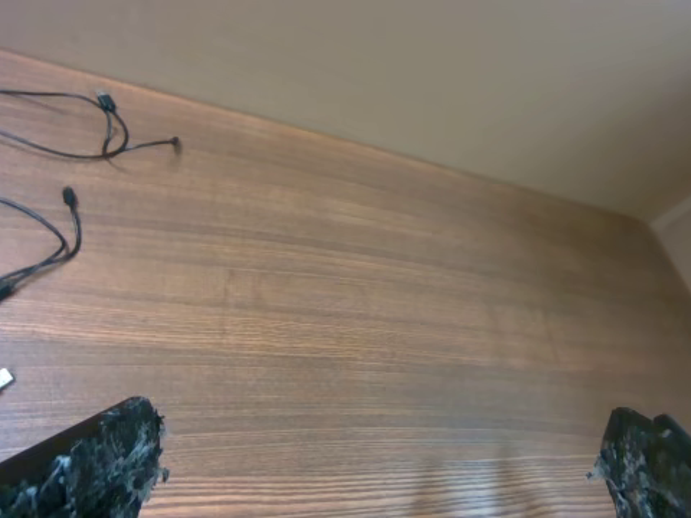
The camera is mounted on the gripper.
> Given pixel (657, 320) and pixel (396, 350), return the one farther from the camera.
pixel (657, 320)
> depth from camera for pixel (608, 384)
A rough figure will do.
about 0.67 meters
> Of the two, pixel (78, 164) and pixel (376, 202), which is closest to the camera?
pixel (78, 164)
